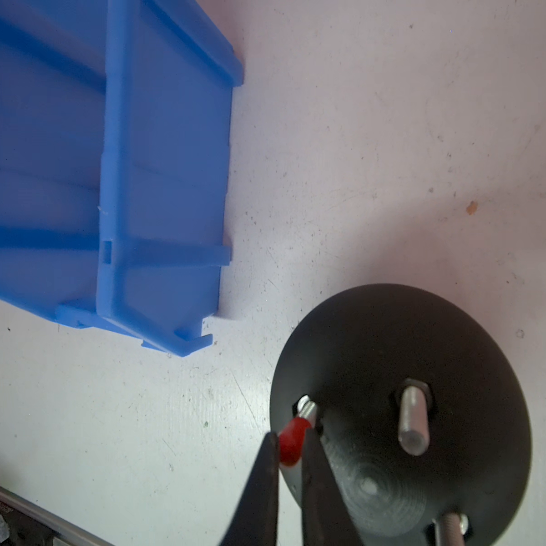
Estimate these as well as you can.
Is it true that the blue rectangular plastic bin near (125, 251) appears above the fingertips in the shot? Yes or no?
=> Yes.
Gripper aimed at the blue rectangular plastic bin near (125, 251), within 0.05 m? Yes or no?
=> No.
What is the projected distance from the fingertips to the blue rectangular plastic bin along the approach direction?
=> Still 0.090 m.
